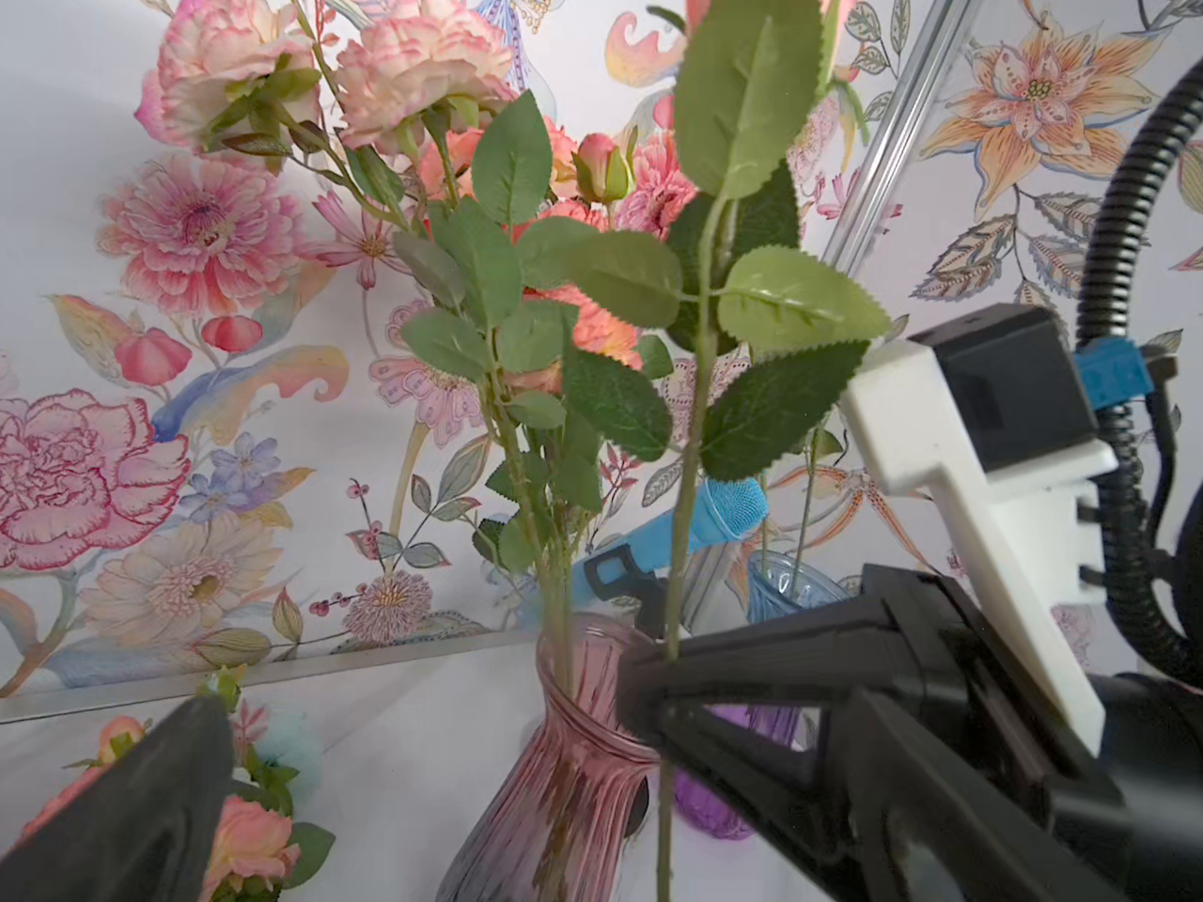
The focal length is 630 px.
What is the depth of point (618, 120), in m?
0.572
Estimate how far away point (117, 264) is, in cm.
40.6
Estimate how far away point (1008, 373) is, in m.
0.140
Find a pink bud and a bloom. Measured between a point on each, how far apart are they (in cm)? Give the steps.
Pink bud: at (148, 357), depth ≈ 43.6 cm
Bloom: at (49, 478), depth ≈ 42.9 cm
Offset across the image ≈ 10.0 cm
Depth offset = 43.6 − 42.9 = 0.7 cm
Straight-line distance = √(offset across the image² + depth offset²) = √(10.0² + 0.7²) = 10.0 cm
